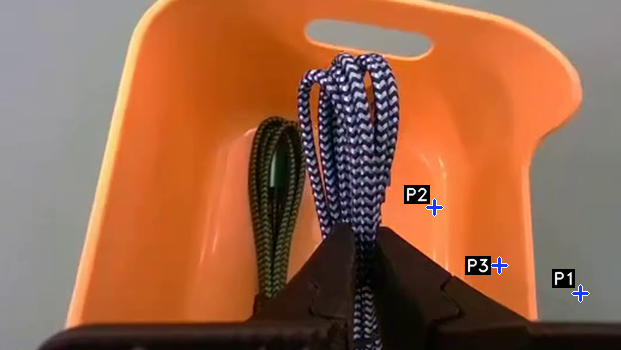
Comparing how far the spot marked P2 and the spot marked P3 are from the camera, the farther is the spot marked P2.
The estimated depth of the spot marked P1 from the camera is 8.6 inches.
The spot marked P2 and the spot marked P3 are 2.0 inches apart.
